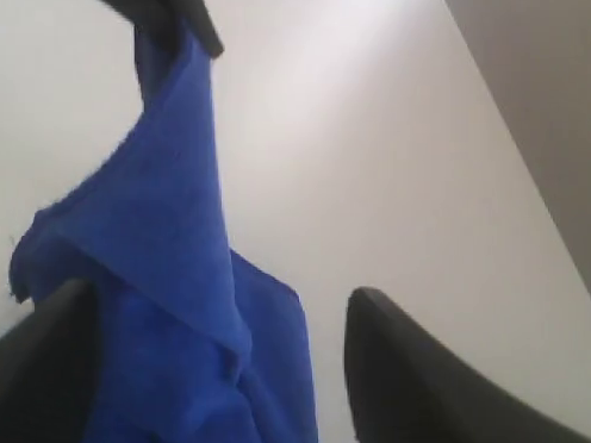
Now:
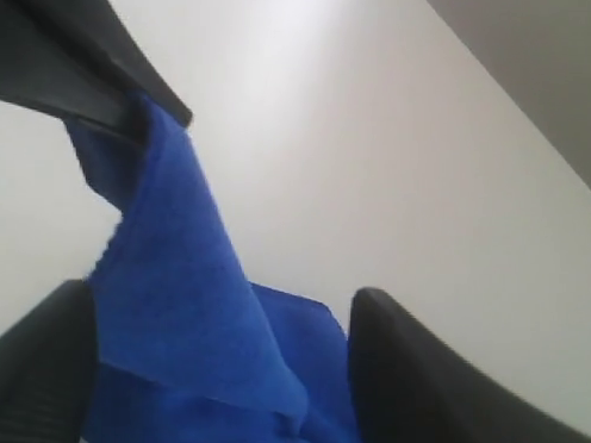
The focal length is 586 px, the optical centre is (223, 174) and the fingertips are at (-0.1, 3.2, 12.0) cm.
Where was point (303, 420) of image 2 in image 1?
[242, 369]
